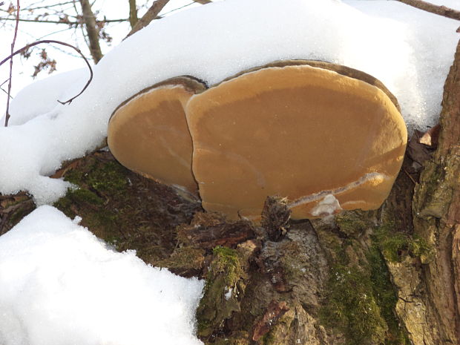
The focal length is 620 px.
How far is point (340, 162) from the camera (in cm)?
50.2
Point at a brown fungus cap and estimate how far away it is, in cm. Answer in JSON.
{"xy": [268, 138], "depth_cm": 48.8}
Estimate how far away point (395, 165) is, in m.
0.517
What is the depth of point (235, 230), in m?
0.520
